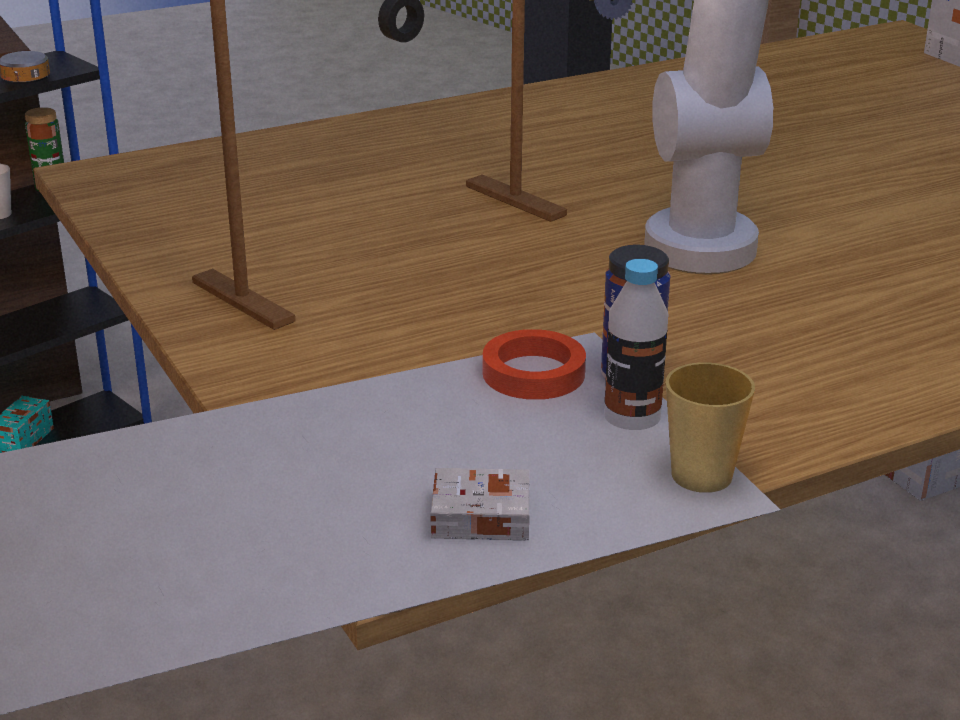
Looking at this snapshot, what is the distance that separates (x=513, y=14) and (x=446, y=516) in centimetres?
78.5

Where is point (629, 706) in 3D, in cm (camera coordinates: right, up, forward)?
(23.4, -54.1, 229.3)

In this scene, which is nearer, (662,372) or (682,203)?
(662,372)

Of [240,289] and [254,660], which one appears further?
[254,660]

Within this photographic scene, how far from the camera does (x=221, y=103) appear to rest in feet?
5.101

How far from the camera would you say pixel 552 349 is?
5.111 ft

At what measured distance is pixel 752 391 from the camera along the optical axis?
130.9 cm

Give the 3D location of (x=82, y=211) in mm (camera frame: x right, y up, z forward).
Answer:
(-516, 193, 1905)

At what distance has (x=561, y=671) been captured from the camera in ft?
7.755

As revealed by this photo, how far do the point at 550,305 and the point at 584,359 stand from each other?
0.175m

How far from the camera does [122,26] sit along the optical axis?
550.1cm

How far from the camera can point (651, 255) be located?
1.465m

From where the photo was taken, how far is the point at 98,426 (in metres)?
2.982

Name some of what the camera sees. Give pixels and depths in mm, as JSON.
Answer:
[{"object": "bottle", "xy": [636, 350], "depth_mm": 1395}]

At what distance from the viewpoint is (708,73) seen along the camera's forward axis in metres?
1.640

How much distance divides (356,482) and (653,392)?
0.301 meters

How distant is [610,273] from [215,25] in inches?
18.95

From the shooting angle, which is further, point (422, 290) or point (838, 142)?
point (838, 142)
